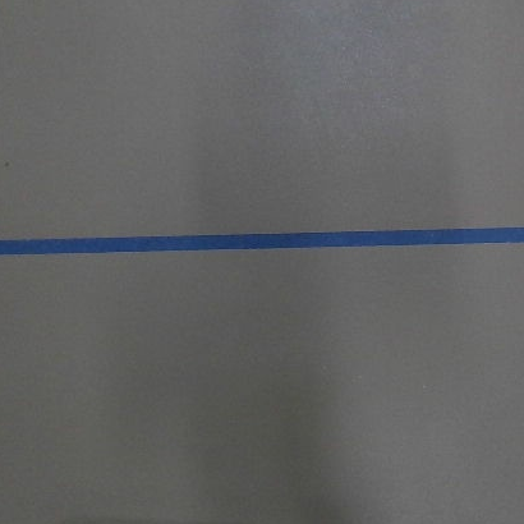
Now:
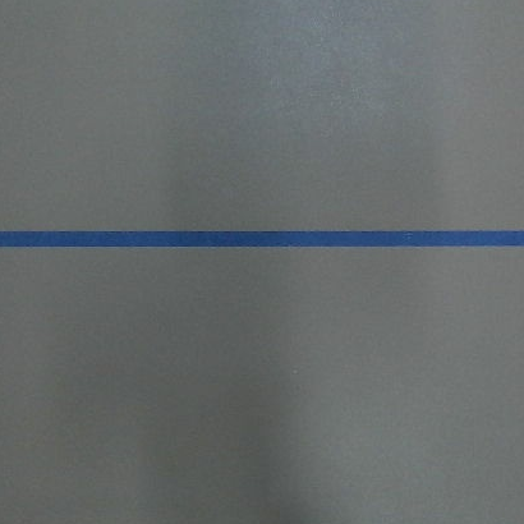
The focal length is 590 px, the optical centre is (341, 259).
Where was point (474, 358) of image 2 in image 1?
[499, 352]
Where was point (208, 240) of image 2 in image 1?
[240, 244]
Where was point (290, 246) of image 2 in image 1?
[318, 247]
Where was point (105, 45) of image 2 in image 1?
[140, 62]
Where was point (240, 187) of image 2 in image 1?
[270, 192]
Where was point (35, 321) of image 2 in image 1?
[80, 323]
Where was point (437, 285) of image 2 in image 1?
[461, 282]
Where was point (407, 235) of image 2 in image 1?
[430, 234]
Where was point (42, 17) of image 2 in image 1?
[82, 38]
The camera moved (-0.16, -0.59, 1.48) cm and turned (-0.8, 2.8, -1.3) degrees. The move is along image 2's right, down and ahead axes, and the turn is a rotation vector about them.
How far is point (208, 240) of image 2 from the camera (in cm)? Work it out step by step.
Same point in image 1: (240, 244)
Lens distortion: small
Corrected for the turn = (240, 244) rotated by (0.8, -2.8, 1.3) degrees = (210, 233)
Shift in y = 233 - 240 = -7 px, too small to triangulate
Estimated depth ≈ 37.7 cm
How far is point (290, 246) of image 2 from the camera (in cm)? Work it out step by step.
Same point in image 1: (318, 247)
Lens distortion: small
Corrected for the turn = (318, 247) rotated by (0.8, -2.8, 1.3) degrees = (289, 238)
Shift in y = 238 - 246 = -8 px, too small to triangulate
Estimated depth ≈ 37.8 cm
